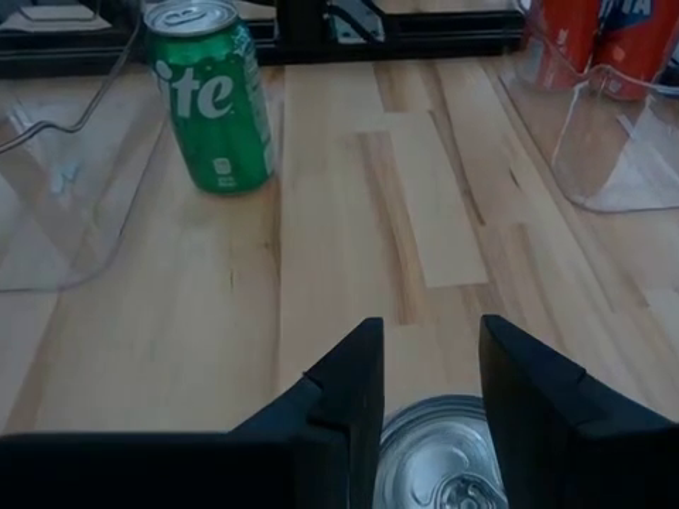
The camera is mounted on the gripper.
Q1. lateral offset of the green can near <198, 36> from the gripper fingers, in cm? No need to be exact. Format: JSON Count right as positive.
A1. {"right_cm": -11}

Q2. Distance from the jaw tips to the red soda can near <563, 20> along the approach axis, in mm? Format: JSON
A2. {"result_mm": 354}

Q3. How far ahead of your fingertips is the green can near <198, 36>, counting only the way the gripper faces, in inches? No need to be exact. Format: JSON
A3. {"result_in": 8}

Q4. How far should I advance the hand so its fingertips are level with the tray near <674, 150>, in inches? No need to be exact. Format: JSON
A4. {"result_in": 12}

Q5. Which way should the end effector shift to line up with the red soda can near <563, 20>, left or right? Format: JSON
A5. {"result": "right"}

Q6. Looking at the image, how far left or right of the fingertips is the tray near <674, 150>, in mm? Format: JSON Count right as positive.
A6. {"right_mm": 246}

